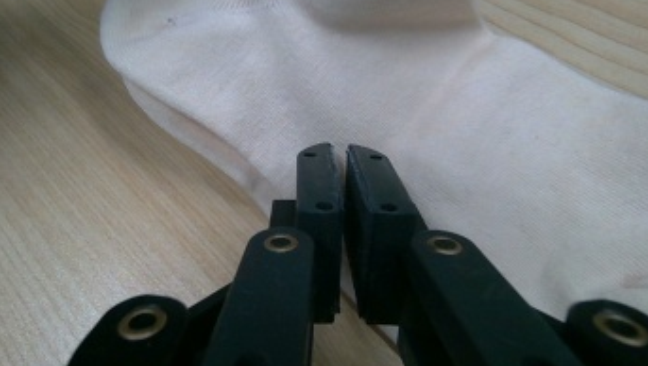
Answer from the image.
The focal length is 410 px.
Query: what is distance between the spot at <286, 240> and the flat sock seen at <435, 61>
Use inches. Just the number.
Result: 2.9
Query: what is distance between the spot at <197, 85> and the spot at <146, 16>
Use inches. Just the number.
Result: 1.0
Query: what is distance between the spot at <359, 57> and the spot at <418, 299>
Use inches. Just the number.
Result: 2.7
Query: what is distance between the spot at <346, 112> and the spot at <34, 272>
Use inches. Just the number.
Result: 3.7
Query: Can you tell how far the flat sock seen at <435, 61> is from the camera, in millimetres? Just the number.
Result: 115
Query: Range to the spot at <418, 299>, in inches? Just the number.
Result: 2.6
